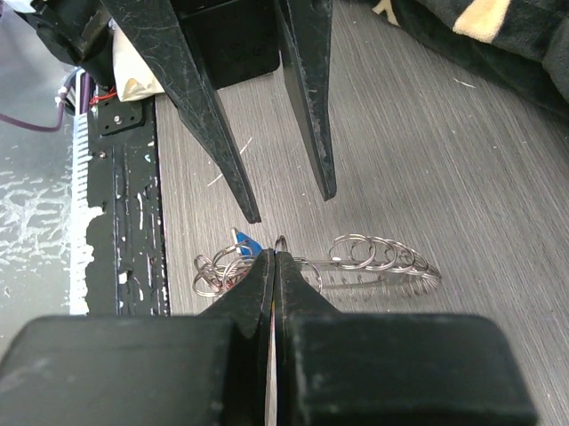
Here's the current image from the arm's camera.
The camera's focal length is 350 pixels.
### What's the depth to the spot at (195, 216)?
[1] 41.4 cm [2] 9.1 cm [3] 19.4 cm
[1]

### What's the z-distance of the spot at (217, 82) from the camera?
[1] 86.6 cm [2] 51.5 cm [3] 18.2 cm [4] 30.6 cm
[3]

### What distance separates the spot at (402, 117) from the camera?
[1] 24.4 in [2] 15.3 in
[2]

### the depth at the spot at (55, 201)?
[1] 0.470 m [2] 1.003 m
[1]

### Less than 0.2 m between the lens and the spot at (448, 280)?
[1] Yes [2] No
[2]

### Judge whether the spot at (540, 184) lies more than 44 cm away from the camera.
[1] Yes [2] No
[2]

